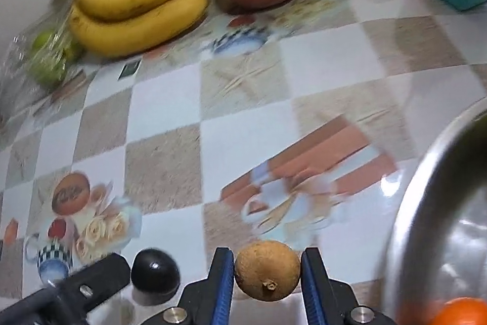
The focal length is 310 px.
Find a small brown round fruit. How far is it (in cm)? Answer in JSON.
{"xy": [266, 269], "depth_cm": 11.4}
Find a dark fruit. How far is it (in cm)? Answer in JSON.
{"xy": [155, 271], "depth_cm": 16.1}
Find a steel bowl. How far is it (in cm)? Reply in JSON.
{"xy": [432, 184], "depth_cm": 12.9}
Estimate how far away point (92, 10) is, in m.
0.250
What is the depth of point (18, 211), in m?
0.247
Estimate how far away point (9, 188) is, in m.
0.266
